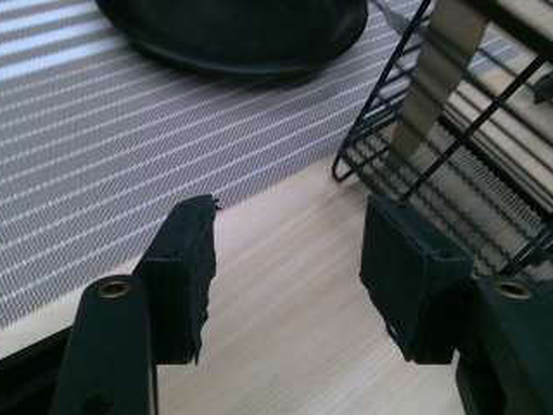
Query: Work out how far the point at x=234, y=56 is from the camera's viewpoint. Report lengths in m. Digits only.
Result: 0.264
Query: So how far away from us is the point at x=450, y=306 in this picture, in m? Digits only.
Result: 0.077
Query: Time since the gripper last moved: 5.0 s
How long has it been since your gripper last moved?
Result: It has been 5.0 s since my gripper last moved.
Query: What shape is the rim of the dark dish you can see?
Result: The part of its rim in view is smoothly curved.
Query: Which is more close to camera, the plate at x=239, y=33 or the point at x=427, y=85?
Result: point at x=427, y=85
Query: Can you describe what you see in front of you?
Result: My two black gripper jaws are held over a pale wood-grain surface. Beyond them is a grey mat with white stripes and a dark dish on top of it. A black wire rack with a flat strip inside stands on the right.
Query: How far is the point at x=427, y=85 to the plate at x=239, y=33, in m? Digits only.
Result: 0.166
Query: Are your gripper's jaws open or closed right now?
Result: They are open, with a clear gap between them.
